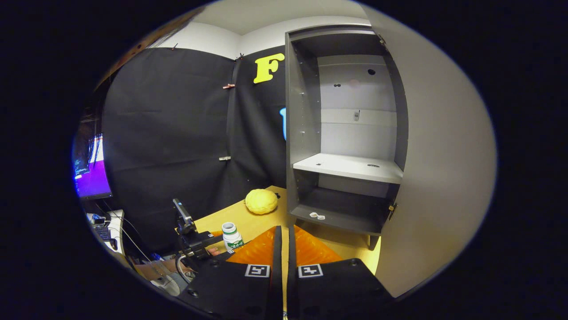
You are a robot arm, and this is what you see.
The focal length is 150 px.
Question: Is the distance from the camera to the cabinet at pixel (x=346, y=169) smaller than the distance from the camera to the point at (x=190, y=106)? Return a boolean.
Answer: true

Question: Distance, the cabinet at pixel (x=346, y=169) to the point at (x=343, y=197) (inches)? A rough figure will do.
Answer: The Euclidean distance from the cabinet at pixel (x=346, y=169) to the point at (x=343, y=197) measures 9in.

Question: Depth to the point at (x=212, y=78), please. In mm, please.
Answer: The range from the camera to the point at (x=212, y=78) is 833mm.

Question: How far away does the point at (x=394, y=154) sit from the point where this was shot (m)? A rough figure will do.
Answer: In this image, the depth of the point at (x=394, y=154) is roughly 0.44m.

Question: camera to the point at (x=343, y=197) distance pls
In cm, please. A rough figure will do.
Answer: The camera sees the point at (x=343, y=197) at a depth of 53cm.

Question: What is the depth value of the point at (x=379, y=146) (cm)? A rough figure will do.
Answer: Relative to the camera, the point at (x=379, y=146) sits at a depth of 47cm.

